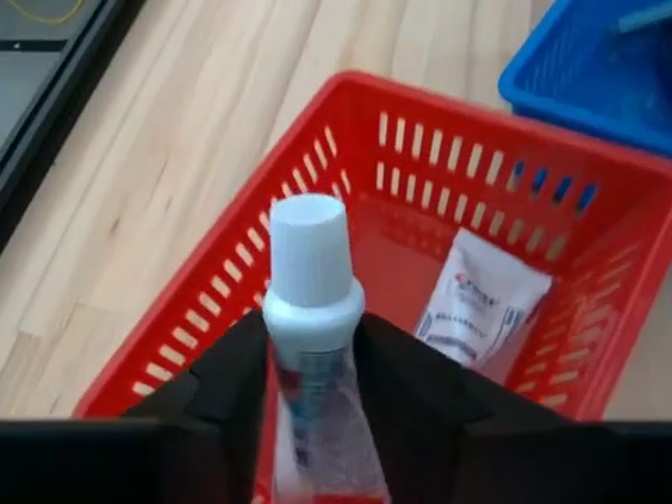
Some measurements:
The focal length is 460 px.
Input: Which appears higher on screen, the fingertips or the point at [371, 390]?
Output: the fingertips
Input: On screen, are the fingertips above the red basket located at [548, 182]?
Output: no
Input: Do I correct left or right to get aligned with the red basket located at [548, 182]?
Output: right
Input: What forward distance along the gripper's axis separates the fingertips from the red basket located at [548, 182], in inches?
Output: 1.7 in
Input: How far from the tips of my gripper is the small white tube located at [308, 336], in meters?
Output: 0.021 m
